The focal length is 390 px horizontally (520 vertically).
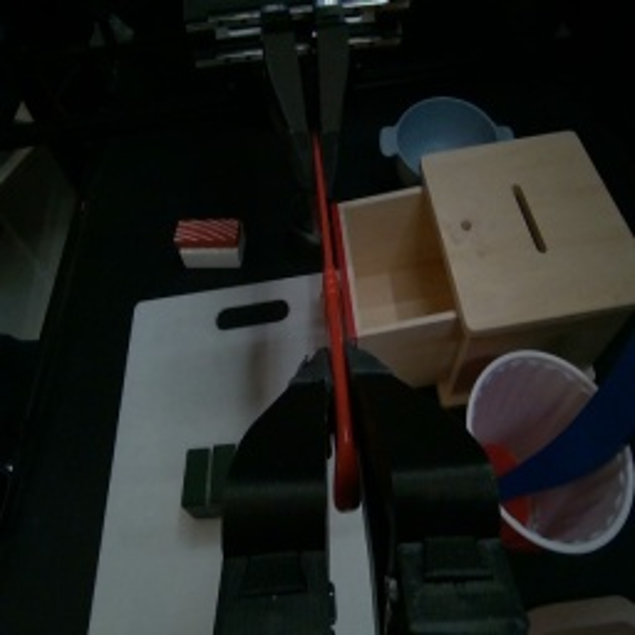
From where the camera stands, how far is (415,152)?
1.656 feet

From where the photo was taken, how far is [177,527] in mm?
334

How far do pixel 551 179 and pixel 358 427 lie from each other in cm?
32.8

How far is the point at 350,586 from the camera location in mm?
309

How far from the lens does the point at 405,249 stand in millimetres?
407

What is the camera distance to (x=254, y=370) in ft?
1.29

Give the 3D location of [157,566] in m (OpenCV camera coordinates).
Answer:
(-0.136, 0.155, 0.321)

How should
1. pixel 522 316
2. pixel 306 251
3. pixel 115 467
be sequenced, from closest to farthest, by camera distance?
pixel 522 316
pixel 115 467
pixel 306 251

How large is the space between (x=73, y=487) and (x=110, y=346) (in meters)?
0.11

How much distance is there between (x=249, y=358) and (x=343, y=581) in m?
0.18

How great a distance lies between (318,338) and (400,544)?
0.33 m

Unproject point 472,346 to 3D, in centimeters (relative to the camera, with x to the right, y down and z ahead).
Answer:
(11.9, 1.6, 30.1)

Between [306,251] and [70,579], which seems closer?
[70,579]

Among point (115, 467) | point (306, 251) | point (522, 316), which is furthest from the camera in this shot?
point (306, 251)

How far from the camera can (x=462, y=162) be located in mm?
360

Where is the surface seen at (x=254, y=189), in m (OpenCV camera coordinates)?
(-0.085, -0.125, 0.502)

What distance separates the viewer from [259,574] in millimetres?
69

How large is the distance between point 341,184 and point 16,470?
413 mm

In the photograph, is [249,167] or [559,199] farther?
[249,167]

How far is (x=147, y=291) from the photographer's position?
17.42 inches

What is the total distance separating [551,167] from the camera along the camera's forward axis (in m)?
0.35

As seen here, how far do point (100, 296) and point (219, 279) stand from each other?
13.9cm
